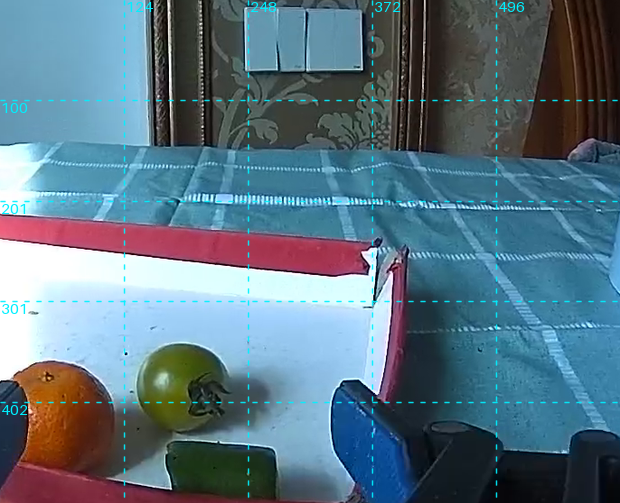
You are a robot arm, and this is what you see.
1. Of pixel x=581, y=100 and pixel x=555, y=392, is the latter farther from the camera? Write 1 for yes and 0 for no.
0
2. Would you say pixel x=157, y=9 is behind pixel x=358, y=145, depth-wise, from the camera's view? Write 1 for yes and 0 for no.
0
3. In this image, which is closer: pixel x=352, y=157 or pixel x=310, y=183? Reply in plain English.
Pixel x=310, y=183, it seems.
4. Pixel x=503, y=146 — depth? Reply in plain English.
I'd estimate 45 inches.
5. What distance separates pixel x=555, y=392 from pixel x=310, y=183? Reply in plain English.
13 inches
